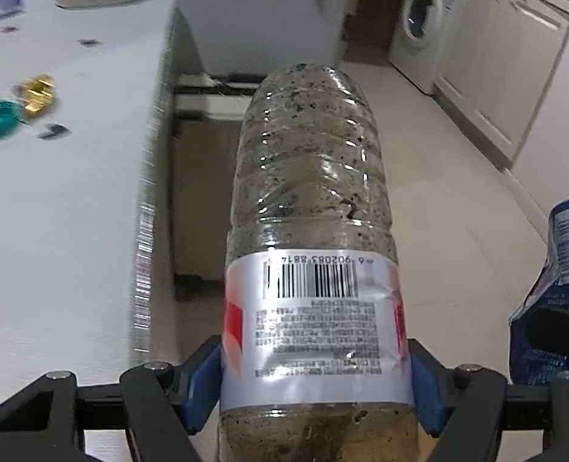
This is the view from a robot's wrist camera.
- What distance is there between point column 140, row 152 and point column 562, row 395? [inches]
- 13.2 inches
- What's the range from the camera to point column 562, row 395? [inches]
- 3.0 inches
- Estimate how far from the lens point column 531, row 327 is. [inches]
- 6.3 inches
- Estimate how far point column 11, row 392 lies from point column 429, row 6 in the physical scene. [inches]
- 111.8 inches
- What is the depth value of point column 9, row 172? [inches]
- 12.2 inches
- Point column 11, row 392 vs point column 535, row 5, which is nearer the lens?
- Point column 11, row 392
